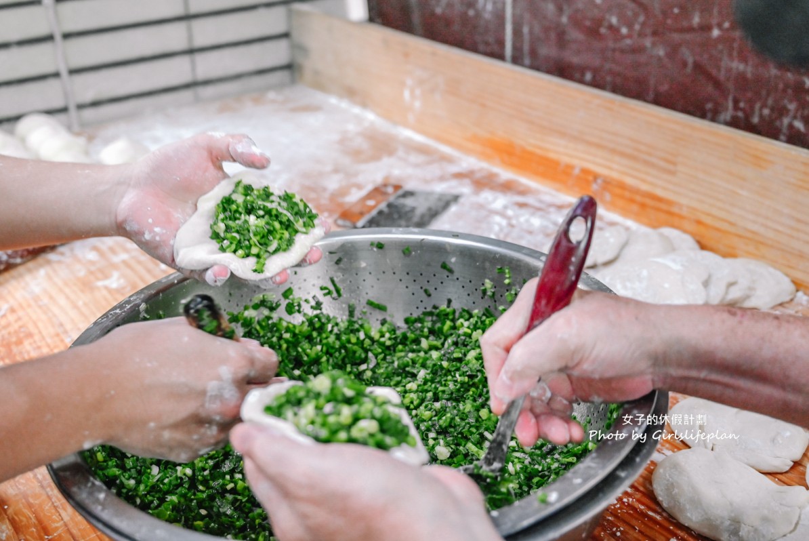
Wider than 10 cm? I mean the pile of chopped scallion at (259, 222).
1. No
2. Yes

1. No

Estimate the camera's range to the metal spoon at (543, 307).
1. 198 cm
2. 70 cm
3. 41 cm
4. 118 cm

2. 70 cm

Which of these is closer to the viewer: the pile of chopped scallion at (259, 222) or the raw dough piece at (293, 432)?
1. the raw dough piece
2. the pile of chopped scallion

1. the raw dough piece

